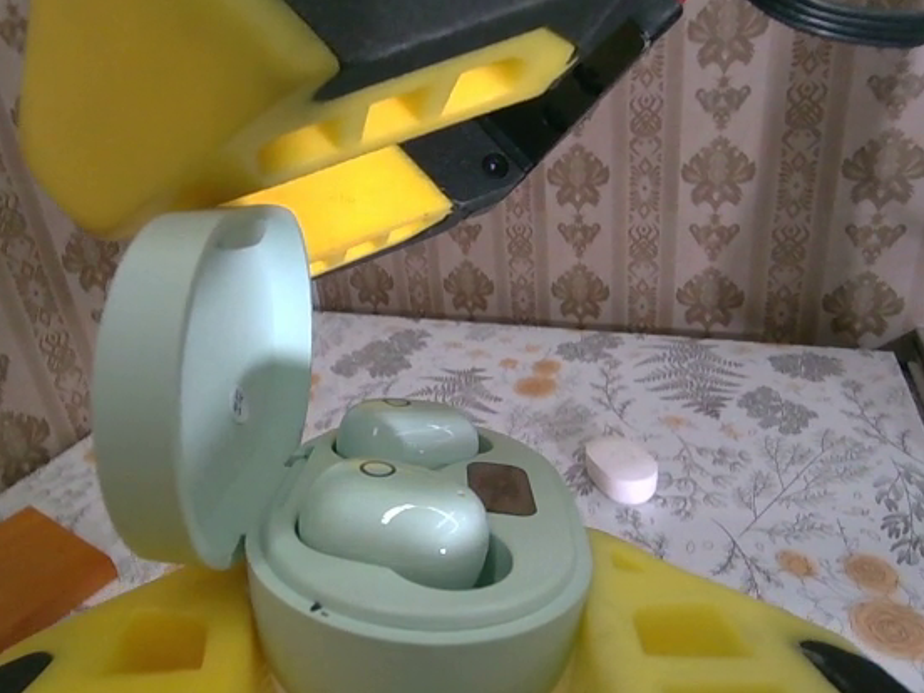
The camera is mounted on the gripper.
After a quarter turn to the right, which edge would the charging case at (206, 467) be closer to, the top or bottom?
top
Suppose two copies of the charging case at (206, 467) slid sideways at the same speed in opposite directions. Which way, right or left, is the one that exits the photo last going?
right
